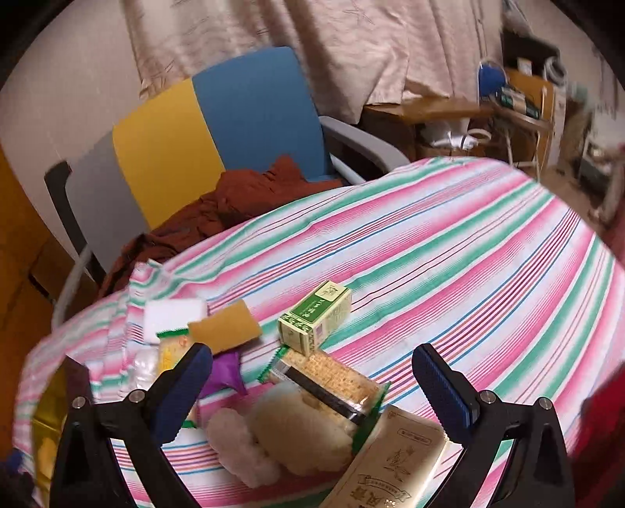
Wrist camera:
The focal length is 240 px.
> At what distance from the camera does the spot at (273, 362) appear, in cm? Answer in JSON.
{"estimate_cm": 20.9}
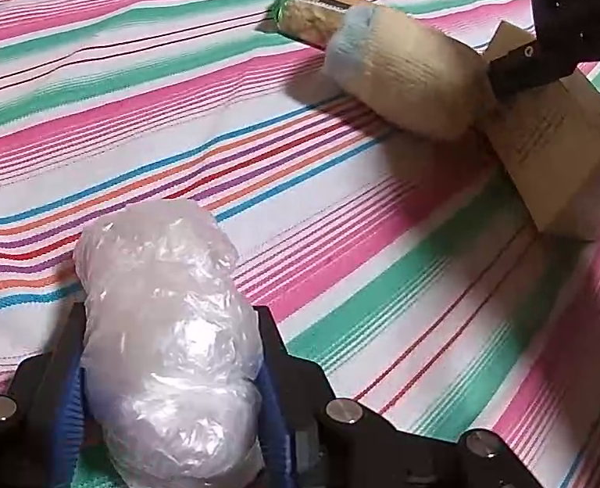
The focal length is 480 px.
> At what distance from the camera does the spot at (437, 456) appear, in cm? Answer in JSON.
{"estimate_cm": 8.1}
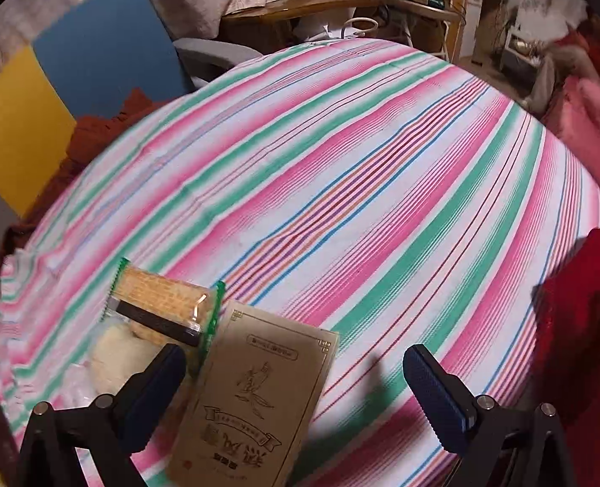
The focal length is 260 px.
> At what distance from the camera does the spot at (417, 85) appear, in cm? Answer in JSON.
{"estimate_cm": 27.2}
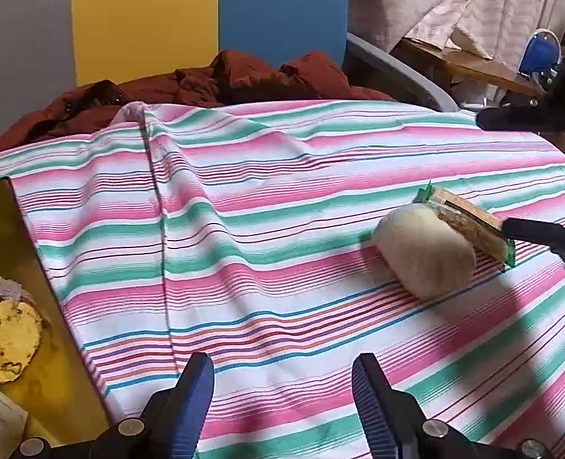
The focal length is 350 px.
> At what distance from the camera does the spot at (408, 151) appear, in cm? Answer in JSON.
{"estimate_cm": 40.6}
